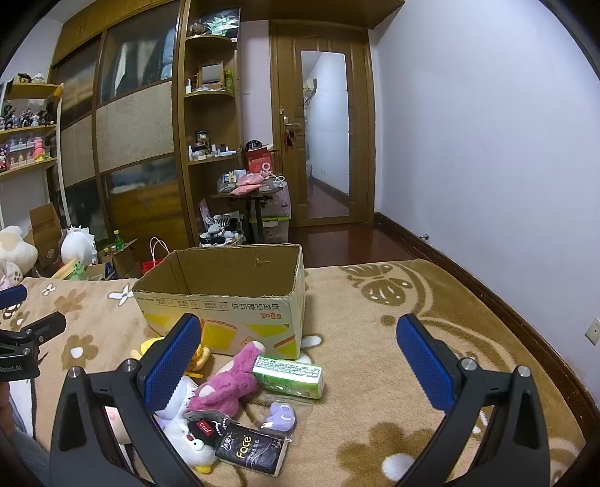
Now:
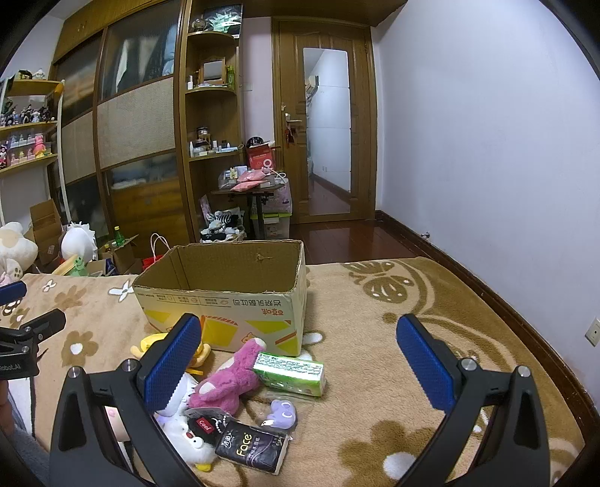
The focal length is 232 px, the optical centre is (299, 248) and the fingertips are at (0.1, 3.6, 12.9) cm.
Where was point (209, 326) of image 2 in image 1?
[209, 330]
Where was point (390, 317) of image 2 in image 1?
[389, 319]
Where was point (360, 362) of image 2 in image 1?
[358, 365]
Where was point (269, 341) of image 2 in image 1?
[268, 344]
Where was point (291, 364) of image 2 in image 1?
[290, 367]
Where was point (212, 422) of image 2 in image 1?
[211, 424]
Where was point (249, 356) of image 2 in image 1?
[248, 359]
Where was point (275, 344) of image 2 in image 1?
[274, 347]
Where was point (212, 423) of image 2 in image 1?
[212, 425]
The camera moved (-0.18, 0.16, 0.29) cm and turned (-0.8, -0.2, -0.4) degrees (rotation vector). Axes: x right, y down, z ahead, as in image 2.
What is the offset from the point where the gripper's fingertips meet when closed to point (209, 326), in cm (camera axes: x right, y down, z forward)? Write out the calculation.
Match in image 1: (209, 330)
Lens distortion: too large to triangulate
Estimated depth ≈ 28.0 cm
Right of the camera ≈ -11.9 cm
Down from the camera ≈ 10.3 cm
Offset = (right, down, depth) − fingertips = (-11.9, 10.3, 28.0) − (0.1, 3.6, 12.9) = (-12.0, 6.7, 15.1) cm
Is that point where the fingertips would close? no
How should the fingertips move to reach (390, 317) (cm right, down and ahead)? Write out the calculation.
Match in image 1: (389, 319)
Lens distortion: small
With the camera's turn undone = (389, 319) rotated by (0.8, 0.2, 0.4) degrees = (389, 316)
Parallax in x = 389 − 390 = -1 px, too small to triangulate
Estimated depth ≈ 33.3 cm
Right of the camera ≈ 14.4 cm
Down from the camera ≈ 10.7 cm
Offset = (right, down, depth) − fingertips = (14.4, 10.7, 33.3) − (0.1, 3.6, 12.9) = (14.3, 7.1, 20.4) cm
Is that point where the fingertips would close? no
